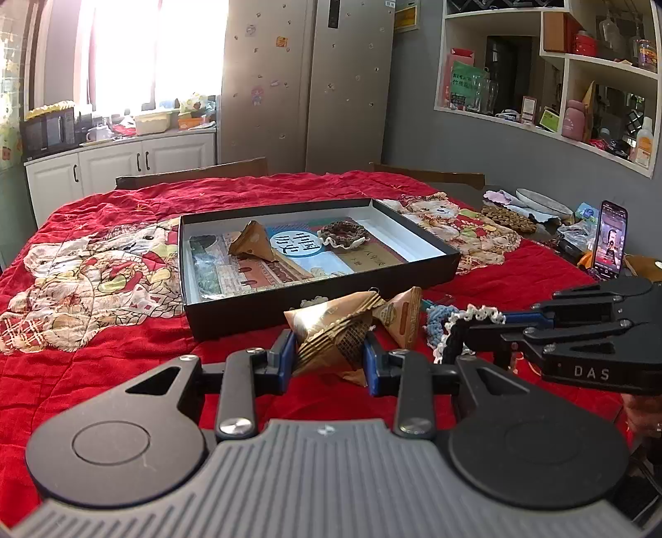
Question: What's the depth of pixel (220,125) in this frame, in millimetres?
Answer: About 1331 mm.

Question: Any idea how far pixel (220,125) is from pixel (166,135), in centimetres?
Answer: About 49.3 cm.

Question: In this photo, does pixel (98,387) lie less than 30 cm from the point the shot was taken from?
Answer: Yes.

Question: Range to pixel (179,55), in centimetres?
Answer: About 164.6 cm.

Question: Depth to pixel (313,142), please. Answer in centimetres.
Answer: About 154.5 cm.

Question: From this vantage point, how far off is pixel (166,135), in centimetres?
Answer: About 154.1 cm.

